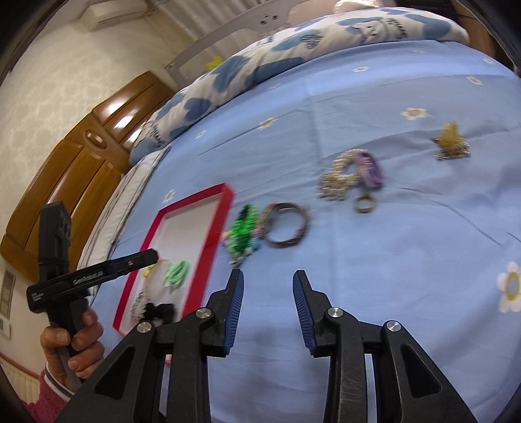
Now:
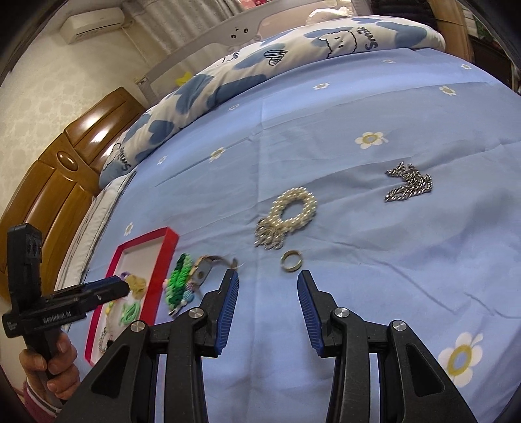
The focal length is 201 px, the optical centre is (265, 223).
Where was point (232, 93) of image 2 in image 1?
[269, 74]
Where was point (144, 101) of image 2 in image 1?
[172, 84]
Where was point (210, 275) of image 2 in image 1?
[279, 223]
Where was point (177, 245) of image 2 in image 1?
[233, 201]
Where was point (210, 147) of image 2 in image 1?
[257, 119]
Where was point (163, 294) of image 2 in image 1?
[221, 247]
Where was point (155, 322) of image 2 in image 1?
[210, 278]
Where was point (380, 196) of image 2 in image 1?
[431, 156]
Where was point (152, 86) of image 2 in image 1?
[181, 70]
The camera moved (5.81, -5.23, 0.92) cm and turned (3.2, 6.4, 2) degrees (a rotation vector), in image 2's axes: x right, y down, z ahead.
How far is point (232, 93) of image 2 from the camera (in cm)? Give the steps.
Match in image 1: (269, 74)
Lens distortion: too large to triangulate
Estimated depth ≈ 67.7 cm
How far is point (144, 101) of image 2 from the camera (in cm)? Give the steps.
Match in image 1: (172, 84)
Lens distortion: too large to triangulate
Estimated depth ≈ 131.6 cm
